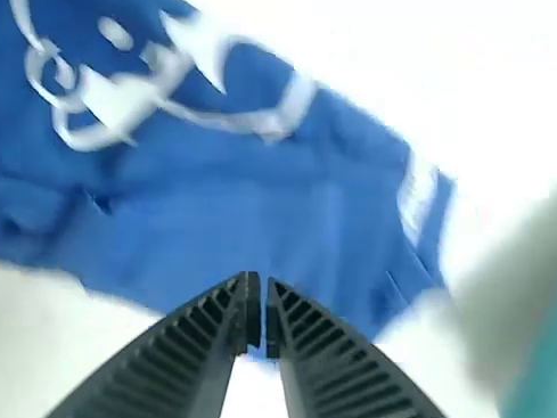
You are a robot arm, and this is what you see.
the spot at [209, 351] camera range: 10.2 cm.
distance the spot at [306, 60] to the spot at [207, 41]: 4.3 cm.
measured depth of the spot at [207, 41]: 22.3 cm.
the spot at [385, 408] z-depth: 8.6 cm.
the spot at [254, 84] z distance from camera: 22.5 cm.
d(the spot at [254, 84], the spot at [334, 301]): 10.2 cm.
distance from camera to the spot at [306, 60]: 22.6 cm.
